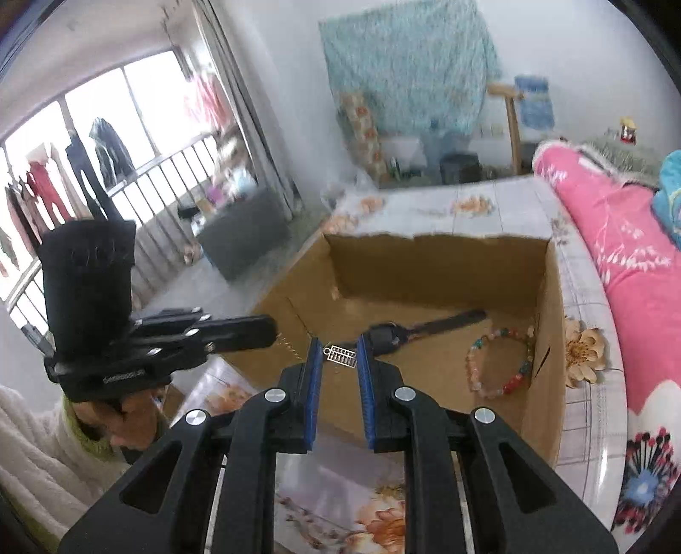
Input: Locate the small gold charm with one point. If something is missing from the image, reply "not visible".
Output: (340, 354)
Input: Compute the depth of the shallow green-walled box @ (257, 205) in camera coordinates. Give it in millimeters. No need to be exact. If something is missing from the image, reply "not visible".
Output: not visible
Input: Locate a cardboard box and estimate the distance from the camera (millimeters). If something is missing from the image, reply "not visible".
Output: (549, 341), 159 mm
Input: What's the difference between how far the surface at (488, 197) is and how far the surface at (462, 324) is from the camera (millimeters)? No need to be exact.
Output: Approximately 218 mm
